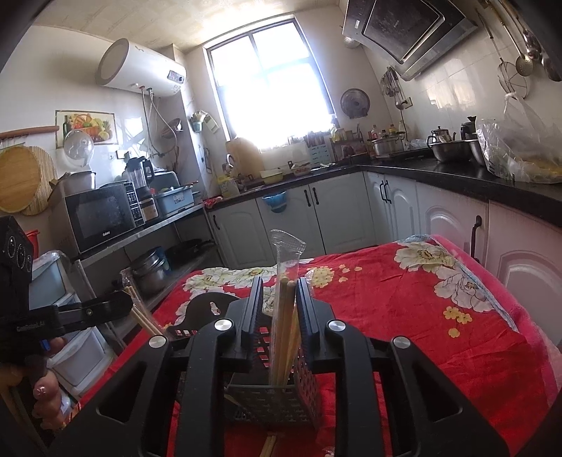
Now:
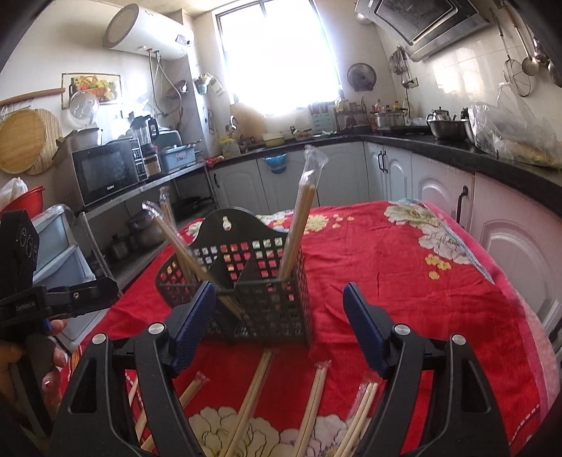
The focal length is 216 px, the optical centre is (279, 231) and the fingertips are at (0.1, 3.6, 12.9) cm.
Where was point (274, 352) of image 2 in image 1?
[278, 437]
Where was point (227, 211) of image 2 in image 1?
[213, 297]
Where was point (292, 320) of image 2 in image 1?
[296, 412]
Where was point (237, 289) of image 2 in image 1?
[231, 390]
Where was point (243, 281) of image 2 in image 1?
[237, 384]
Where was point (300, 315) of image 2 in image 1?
[304, 409]
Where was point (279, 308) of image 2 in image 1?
[280, 405]
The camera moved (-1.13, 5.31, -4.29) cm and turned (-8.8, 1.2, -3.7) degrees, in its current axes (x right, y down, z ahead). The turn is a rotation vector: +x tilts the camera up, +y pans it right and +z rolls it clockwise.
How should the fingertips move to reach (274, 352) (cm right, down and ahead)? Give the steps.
Match in image 1: (278, 437)
Lens distortion: too large to triangulate
Estimated depth ≈ 23.0 cm
Right of the camera ≈ -0.6 cm
Down from the camera ≈ 14.6 cm
From the fingertips = (right, down, depth) − fingertips = (-0.6, 14.6, 23.0) − (0.1, 3.6, 12.9) = (-0.7, 11.0, 10.1) cm
Between the fingers? no
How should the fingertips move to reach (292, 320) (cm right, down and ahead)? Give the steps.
Match in image 1: (296, 412)
Lens distortion: too large to triangulate
Estimated depth ≈ 21.9 cm
Right of the camera ≈ 1.4 cm
Down from the camera ≈ 9.7 cm
From the fingertips = (right, down, depth) − fingertips = (1.4, 9.7, 21.9) − (0.1, 3.6, 12.9) = (1.3, 6.1, 9.0) cm
Between the fingers? no
